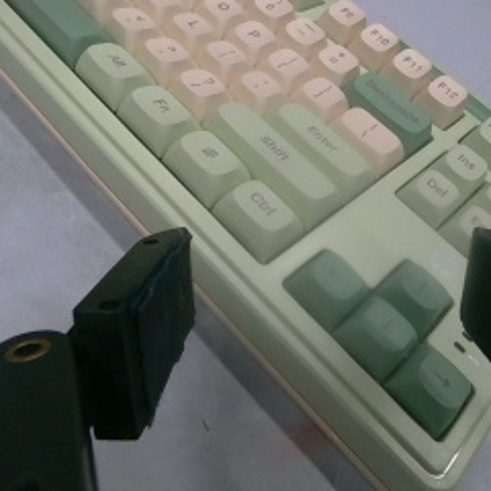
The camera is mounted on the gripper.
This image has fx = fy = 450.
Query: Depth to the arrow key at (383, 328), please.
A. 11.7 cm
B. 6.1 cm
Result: A
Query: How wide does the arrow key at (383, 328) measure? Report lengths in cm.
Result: 1.7 cm.
